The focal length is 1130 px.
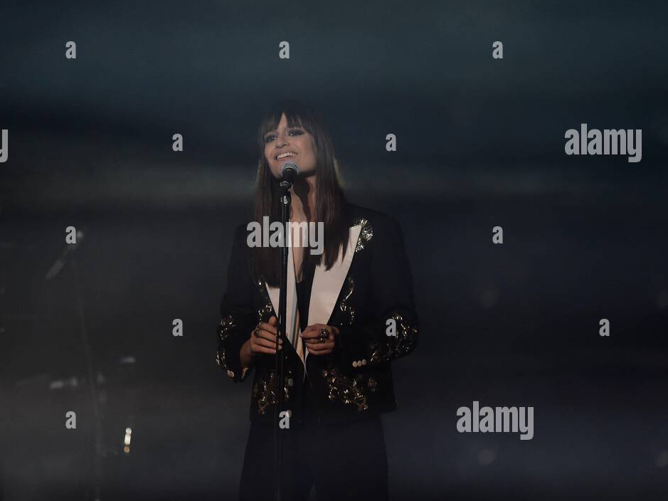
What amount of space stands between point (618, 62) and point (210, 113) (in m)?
1.73

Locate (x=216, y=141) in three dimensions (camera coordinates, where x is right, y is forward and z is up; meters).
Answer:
(-0.50, 4.78, 0.46)

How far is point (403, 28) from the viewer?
477 centimetres

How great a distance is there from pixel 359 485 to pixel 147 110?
5.98ft

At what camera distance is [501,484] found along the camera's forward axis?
473 cm

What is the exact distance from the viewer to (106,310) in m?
4.73

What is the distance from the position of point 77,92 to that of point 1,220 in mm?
630

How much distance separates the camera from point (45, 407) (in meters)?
4.68

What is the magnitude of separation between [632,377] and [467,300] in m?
0.76

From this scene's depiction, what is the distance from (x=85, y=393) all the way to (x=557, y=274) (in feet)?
6.68

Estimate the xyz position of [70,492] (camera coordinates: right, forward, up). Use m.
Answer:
(-1.10, 4.65, -1.01)

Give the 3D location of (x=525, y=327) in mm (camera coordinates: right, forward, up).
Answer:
(803, 4784, -321)

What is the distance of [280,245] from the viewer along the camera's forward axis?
14.1 ft

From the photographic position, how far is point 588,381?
4784 mm

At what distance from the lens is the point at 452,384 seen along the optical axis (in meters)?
4.76

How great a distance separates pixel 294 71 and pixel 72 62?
94cm

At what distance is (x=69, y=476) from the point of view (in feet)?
15.3

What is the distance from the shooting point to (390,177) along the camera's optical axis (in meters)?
4.77
